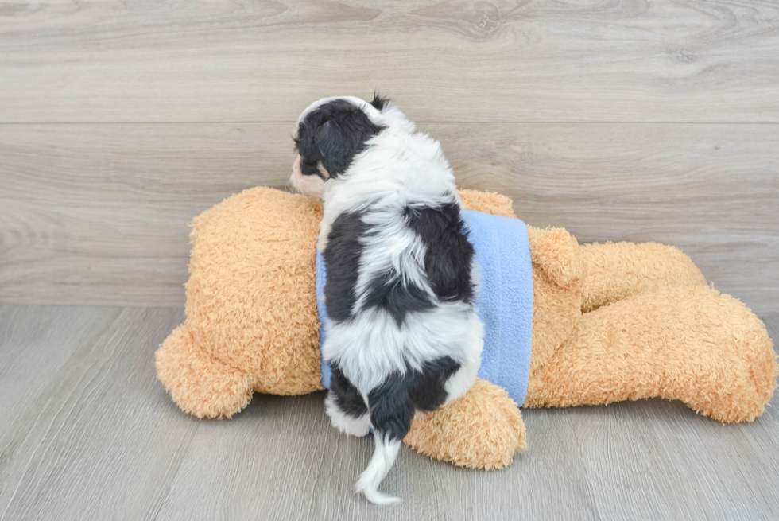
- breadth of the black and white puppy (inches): 4
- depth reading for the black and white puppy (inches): 23
